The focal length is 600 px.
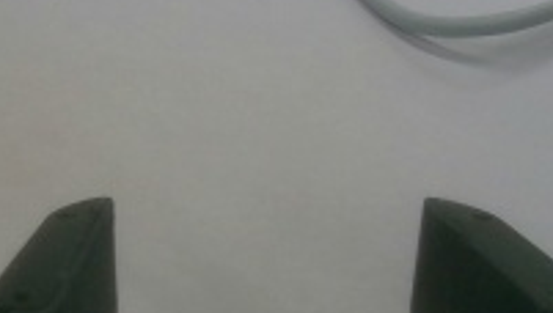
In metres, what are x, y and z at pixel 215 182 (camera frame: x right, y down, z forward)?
(-0.020, 0.009, 0.190)

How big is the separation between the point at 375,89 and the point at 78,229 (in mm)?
157

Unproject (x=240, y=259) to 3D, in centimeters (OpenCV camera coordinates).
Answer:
(-1.1, 3.0, 17.1)

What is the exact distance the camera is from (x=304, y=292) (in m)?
0.164

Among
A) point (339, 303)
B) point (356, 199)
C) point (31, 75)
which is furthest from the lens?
point (31, 75)

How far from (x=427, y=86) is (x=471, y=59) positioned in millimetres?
25

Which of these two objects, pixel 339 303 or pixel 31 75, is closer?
pixel 339 303

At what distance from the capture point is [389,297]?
165 millimetres

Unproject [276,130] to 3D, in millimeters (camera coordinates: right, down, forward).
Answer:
(-1, -9, 208)

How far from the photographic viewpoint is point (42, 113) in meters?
0.205

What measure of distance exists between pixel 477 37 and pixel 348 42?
0.051 m

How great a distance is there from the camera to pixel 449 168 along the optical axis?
0.199 meters

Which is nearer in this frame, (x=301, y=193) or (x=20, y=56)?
(x=301, y=193)

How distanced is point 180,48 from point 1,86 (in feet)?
0.224

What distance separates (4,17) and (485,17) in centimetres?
19.2

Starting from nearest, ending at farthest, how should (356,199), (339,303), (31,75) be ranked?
(339,303), (356,199), (31,75)

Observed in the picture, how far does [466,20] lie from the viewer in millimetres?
241

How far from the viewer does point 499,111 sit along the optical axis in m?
0.220

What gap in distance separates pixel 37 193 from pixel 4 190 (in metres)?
0.011

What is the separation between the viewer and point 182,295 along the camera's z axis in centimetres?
16.1

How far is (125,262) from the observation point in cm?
16.8

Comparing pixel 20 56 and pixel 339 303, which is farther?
pixel 20 56

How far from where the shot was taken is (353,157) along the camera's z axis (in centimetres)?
20.1
